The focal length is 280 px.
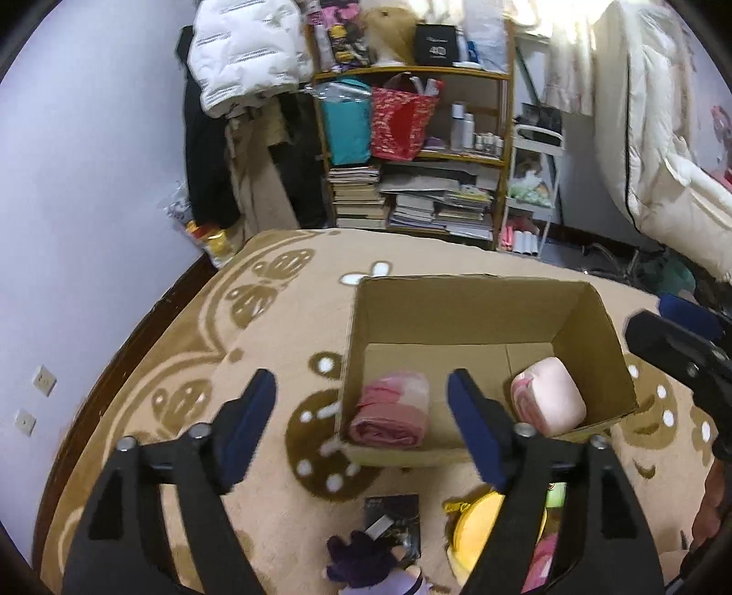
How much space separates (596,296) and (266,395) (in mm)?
293

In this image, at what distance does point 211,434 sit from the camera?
6.7 centimetres

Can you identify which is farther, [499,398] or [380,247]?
[380,247]

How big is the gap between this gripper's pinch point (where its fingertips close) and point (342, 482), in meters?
0.168

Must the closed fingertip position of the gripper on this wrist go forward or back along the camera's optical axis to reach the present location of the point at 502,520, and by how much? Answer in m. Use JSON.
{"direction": "back", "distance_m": 0.089}

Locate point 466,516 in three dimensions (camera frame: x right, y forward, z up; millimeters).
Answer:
(85, 167, -177)

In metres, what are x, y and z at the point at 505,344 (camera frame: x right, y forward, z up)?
(0.173, 0.306, -0.056)

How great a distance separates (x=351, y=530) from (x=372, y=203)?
1054 mm

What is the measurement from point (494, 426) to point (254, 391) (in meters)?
0.080

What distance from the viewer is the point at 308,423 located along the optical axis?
0.869ft

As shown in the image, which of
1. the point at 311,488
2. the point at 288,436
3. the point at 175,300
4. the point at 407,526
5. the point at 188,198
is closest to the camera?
the point at 407,526

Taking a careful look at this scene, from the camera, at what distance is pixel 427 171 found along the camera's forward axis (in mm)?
1010

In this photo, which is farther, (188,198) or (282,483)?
(188,198)

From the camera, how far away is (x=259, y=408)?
0.293 ft

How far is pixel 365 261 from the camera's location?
0.458m

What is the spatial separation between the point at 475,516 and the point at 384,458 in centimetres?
9.7

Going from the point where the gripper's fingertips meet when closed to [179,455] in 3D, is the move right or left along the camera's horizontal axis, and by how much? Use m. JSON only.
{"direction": "left", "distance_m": 0.050}

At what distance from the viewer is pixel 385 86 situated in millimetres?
720

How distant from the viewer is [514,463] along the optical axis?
6.0cm

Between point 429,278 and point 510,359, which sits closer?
point 429,278

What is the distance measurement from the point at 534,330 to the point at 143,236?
48.17 inches

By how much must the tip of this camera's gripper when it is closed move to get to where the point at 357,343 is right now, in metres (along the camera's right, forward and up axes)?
(-0.004, 0.100, -0.002)

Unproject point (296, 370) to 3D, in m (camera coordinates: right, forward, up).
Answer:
(-0.075, 0.310, -0.083)

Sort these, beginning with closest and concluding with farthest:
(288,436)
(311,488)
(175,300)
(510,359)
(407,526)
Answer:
(407,526)
(311,488)
(288,436)
(510,359)
(175,300)

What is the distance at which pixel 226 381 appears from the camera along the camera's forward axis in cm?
30.6

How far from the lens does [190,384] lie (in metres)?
0.316

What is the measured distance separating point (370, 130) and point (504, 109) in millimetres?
519
